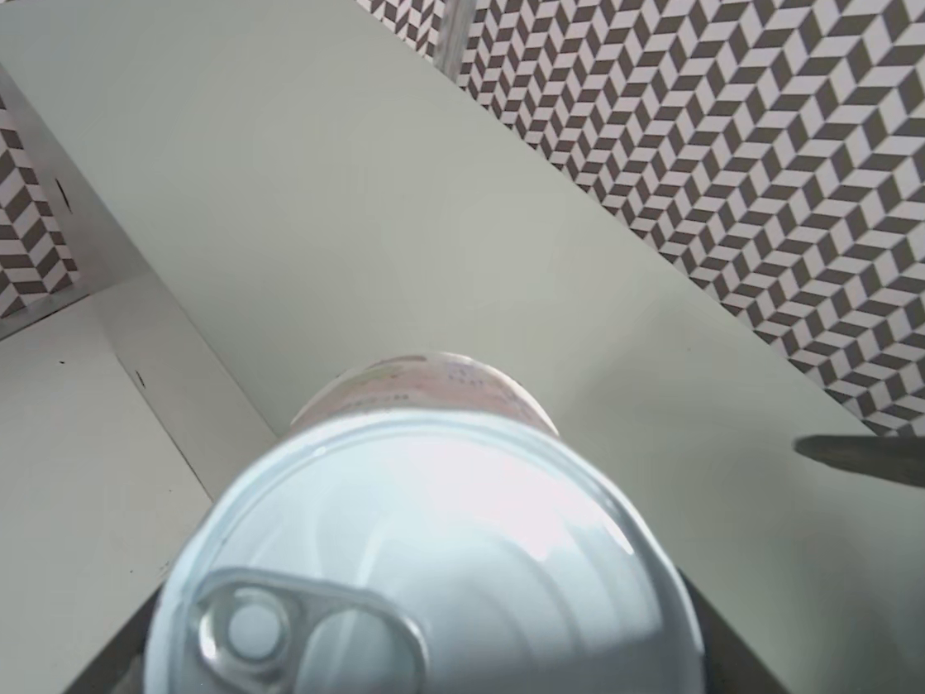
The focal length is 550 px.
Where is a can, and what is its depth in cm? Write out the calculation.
Pixel: (421, 579)
Edge pixels: (187, 545), (657, 545)
Size in pixels = 657 − 187 = 470 px
True size ≈ 6.0 cm
Depth = focal length × true size ÷ size in pixels = 550 × 6.0 ÷ 470 = 7.0 cm
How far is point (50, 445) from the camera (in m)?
0.509
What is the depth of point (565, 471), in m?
0.072
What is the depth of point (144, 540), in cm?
48.1
